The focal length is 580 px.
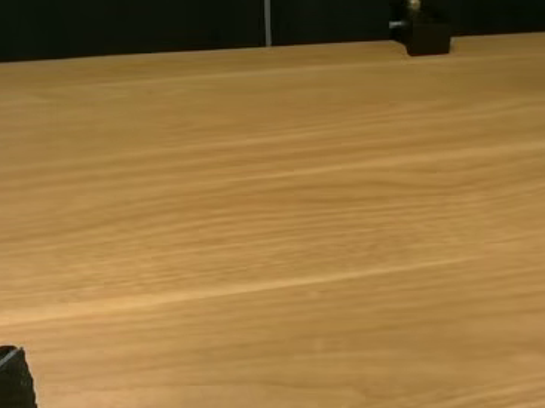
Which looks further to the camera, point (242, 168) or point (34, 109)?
point (34, 109)

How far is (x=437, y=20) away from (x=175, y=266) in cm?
40.2

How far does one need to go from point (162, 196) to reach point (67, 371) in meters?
0.140

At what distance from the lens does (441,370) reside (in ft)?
0.891

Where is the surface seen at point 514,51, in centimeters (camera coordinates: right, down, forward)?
(25.8, -16.3, 59.7)

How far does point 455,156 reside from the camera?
426 mm

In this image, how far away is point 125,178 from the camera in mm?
402

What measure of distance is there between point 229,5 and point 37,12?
20.5 cm

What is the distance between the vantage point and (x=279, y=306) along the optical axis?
306mm

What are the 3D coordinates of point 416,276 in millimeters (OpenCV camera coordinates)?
(80, 40, 322)

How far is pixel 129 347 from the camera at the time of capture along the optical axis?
28.5 centimetres

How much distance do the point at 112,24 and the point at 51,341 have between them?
0.447 metres

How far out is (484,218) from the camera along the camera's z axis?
1.197 ft

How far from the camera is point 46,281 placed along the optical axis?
321 mm

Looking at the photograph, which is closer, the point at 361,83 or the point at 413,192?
the point at 413,192

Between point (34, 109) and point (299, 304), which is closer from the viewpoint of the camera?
point (299, 304)

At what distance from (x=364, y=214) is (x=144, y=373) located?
0.546ft

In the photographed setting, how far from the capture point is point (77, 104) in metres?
0.493

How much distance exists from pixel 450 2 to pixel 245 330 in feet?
1.870

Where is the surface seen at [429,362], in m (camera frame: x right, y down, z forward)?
(0.074, 0.075, 0.275)

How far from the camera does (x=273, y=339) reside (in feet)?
0.945

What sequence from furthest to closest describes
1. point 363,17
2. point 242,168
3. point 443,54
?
point 363,17, point 443,54, point 242,168

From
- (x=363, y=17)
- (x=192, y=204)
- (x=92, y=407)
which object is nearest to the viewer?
(x=92, y=407)
